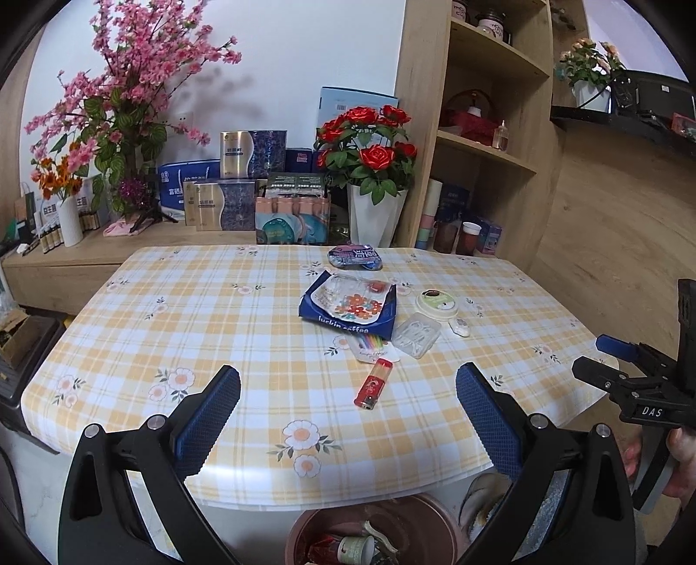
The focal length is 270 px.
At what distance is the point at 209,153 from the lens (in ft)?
2.74

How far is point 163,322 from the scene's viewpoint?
0.37m

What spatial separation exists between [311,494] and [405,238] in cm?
70.4

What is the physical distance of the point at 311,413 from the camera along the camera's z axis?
284 mm

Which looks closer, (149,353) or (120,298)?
(149,353)

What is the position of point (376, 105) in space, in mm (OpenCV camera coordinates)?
(103, -631, 763)

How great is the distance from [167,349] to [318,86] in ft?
3.12

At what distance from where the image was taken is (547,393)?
0.32m

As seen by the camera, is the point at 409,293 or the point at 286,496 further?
the point at 409,293

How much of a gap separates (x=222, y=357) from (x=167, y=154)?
3.129 ft

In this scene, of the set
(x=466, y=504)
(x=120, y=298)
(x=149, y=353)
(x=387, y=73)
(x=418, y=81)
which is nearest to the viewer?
(x=149, y=353)

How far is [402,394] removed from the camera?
0.32m

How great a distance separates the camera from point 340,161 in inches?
23.40

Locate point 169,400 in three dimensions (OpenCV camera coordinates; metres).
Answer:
(-0.215, 0.136, 0.254)

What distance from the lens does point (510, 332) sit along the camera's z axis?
463mm

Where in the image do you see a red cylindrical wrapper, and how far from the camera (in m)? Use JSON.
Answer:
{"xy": [373, 384], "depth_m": 0.320}

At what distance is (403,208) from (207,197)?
2.041ft

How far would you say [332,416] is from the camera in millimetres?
283
